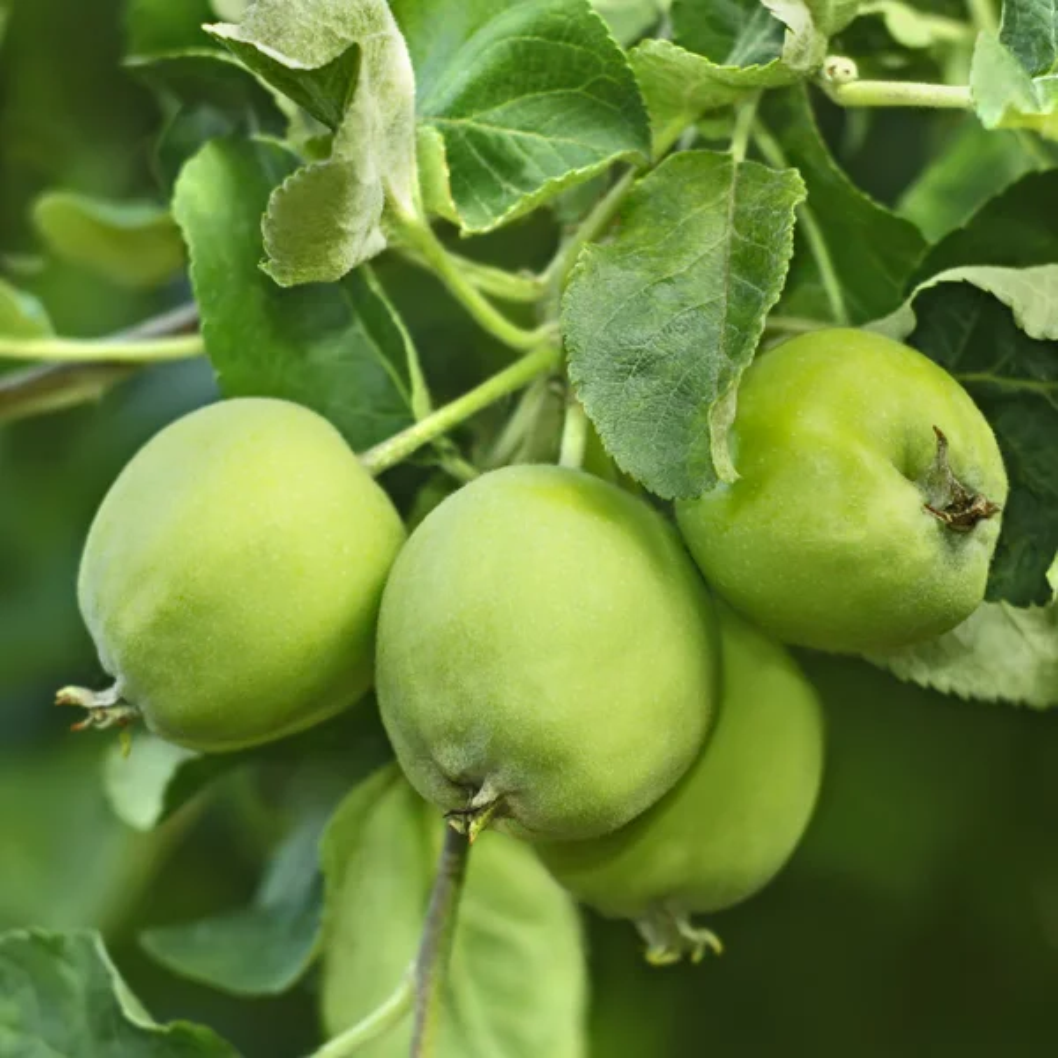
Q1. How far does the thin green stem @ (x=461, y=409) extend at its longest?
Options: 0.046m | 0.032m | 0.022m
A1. 0.032m

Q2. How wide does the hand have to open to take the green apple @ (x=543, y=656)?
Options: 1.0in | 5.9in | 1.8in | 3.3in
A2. 1.8in

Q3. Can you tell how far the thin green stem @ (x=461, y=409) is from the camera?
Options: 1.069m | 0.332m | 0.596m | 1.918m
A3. 0.332m

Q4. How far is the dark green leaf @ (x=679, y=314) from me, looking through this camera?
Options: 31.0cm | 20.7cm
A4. 31.0cm

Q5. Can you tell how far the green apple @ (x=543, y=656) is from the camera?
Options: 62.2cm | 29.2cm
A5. 29.2cm

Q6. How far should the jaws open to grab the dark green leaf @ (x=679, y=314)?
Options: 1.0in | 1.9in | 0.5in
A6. 1.0in

